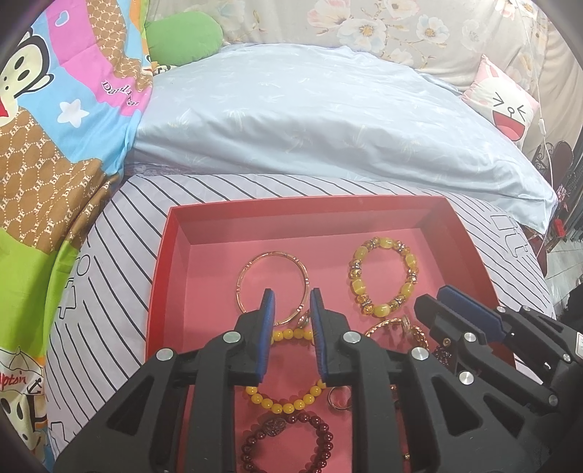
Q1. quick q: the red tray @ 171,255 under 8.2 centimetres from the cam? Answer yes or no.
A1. no

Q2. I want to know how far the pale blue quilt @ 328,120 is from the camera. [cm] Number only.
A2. 28.0

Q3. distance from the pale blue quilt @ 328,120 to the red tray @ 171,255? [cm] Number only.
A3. 26.0

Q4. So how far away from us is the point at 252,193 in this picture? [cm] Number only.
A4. 22.9

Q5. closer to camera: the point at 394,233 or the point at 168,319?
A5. point at 168,319

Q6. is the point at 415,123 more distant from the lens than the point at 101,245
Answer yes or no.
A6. yes

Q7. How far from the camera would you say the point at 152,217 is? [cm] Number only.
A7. 20.5

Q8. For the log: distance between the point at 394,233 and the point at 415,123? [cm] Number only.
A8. 26.1

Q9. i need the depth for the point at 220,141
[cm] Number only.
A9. 28.9

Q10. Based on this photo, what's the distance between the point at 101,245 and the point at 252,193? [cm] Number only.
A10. 18.2

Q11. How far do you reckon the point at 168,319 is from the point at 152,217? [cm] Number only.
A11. 13.1

